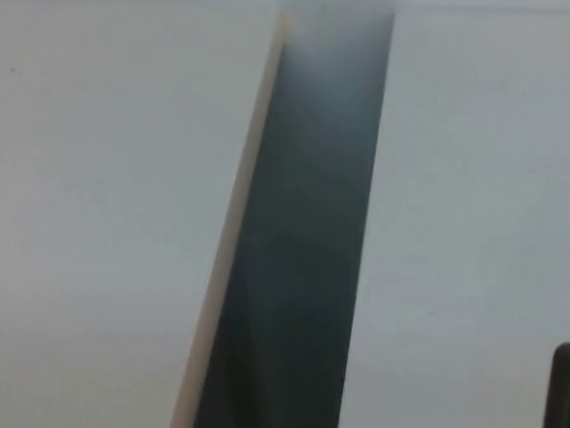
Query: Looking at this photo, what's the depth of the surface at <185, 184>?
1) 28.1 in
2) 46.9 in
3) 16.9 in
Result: 3) 16.9 in
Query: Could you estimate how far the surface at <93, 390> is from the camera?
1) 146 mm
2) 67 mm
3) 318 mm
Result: 3) 318 mm
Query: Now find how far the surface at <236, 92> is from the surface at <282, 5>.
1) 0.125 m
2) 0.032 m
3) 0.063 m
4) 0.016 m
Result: 1) 0.125 m
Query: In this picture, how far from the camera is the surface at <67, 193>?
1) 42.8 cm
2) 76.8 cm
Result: 1) 42.8 cm
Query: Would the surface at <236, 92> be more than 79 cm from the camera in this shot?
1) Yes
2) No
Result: 2) No
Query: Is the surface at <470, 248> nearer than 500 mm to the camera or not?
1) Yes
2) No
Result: 1) Yes
